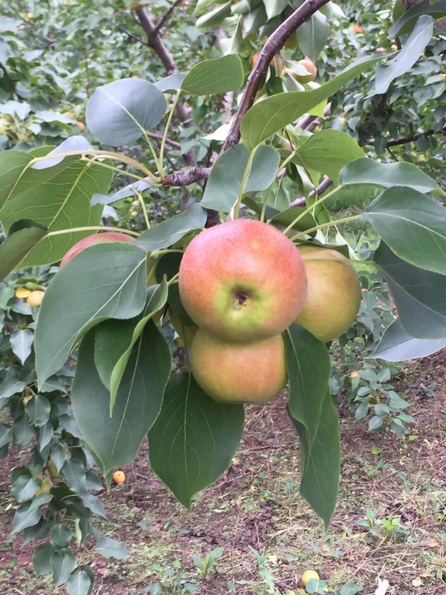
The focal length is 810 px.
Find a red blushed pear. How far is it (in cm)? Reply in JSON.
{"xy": [242, 280], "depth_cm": 43.2}
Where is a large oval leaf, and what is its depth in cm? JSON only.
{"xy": [127, 399], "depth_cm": 43.3}
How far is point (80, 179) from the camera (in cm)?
58.0
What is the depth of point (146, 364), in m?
0.44
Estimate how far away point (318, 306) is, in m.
0.48
